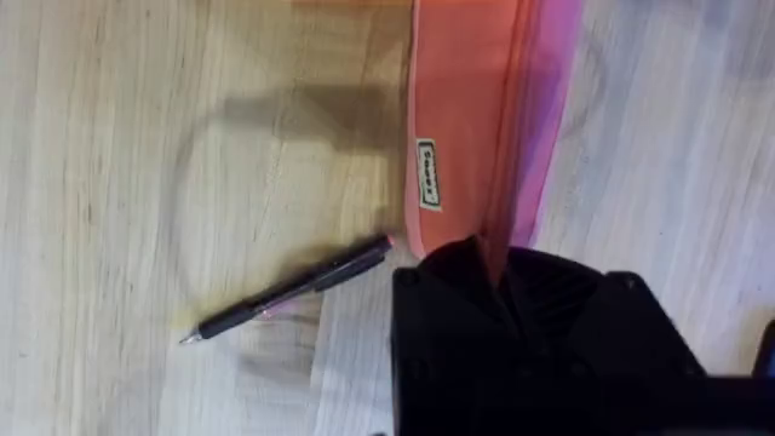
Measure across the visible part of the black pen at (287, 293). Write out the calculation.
Physical size: about 14.5 cm
Edge pixels: (185, 343), (392, 243)
Size in pixels = sqrt((392 - 185)^2 + (343 - 243)^2) = 230 px
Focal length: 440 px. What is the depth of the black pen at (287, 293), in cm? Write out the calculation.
Distance from the camera = focal length * physical size / size in pixels = 440 * 14.5 / 230 = 27.7 cm
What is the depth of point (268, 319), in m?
0.28
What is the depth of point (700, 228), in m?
0.28
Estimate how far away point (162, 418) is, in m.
0.28
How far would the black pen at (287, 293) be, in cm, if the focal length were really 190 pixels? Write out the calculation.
Distance from the camera = focal length * physical size / size in pixels = 190 * 14.5 / 230 = 12.0 cm
